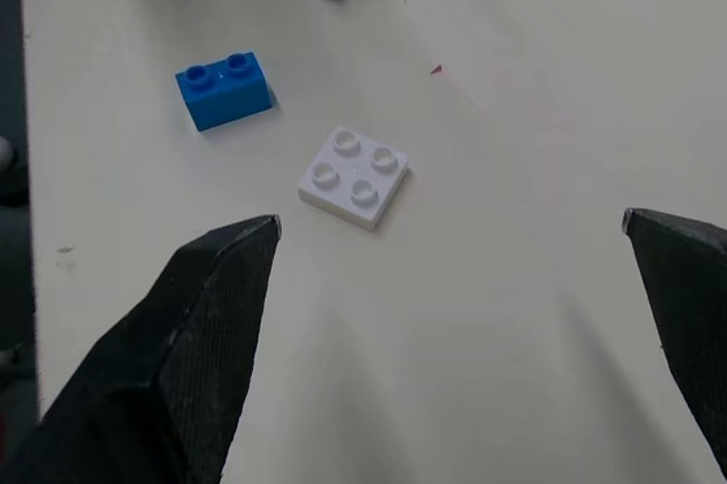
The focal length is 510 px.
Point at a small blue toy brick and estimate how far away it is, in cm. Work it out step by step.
Location: (225, 91)
Endpoints: (186, 102), (263, 76)
Size in pixels = √((263 − 186)² + (102 − 76)²) = 81 px
Physical size ≈ 3.1 cm
Distance from the camera = focal length × physical size / size in pixels = 510 × 3.1 / 81 = 19.5 cm
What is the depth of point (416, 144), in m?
0.219
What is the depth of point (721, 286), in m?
0.071
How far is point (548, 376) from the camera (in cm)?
16.7
